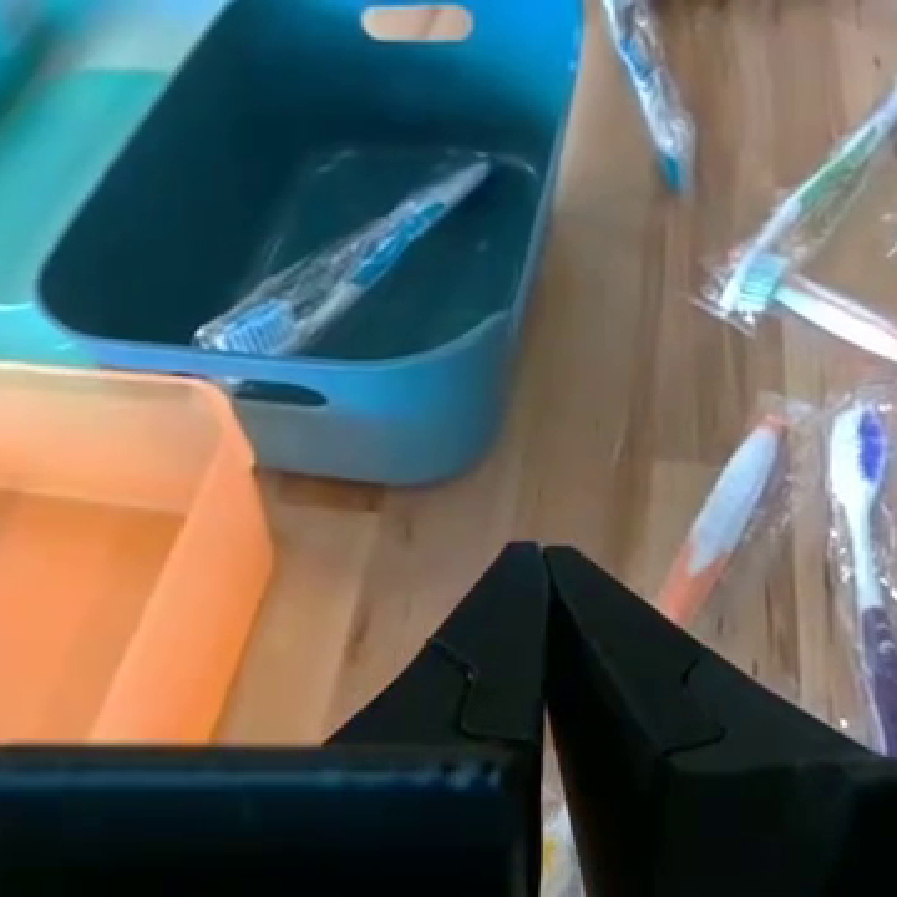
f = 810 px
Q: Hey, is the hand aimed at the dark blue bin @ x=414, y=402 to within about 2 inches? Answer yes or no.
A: yes
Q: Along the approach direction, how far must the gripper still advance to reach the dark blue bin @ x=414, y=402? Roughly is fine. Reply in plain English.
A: 5 inches in the pointing direction.
